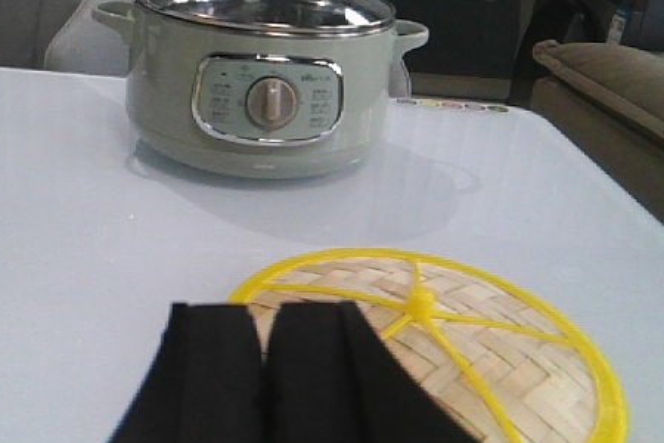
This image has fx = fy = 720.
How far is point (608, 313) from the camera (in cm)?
49.0
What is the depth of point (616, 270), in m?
0.544
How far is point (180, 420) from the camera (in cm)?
8.7
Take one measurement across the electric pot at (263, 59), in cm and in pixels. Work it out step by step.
True size ~ 25.2 cm
Edge pixels: (131, 121), (393, 9)
Size in the image = sqrt((393 - 131)**2 + (121 - 9)**2) = 285 px
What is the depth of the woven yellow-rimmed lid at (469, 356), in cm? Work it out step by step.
True size ~ 21.0 cm
Edge pixels: (285, 261), (625, 436)
Size in the image = sqrt((625 - 285)**2 + (436 - 261)**2) = 382 px
Depth = focal length * true size / size in the image = 720 * 21.0 / 382 = 39.6 cm
